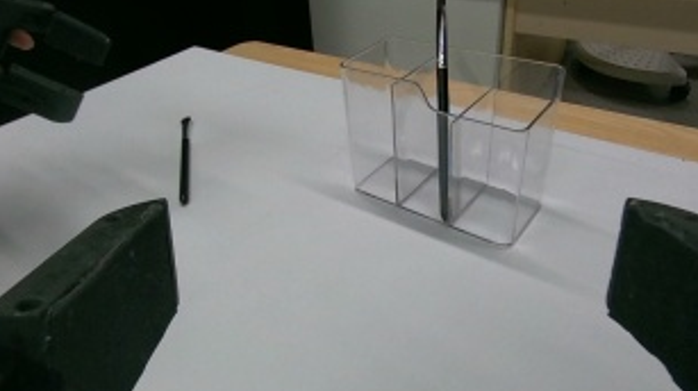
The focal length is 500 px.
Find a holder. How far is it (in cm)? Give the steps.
Pixel: (503, 89)
Opposite edges: (428, 216), (456, 50)
Span in the image = √((456 - 428)² + (216 - 50)²) = 168 px
Physical span ≈ 11.3 cm
Distance from the camera = focal length · physical span / span in the image = 500 · 11.3 / 168 = 33.6 cm
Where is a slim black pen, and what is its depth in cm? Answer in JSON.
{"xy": [442, 137], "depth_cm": 29.8}
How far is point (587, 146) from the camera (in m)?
0.402
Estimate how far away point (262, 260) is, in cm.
32.6
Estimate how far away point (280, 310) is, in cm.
28.9
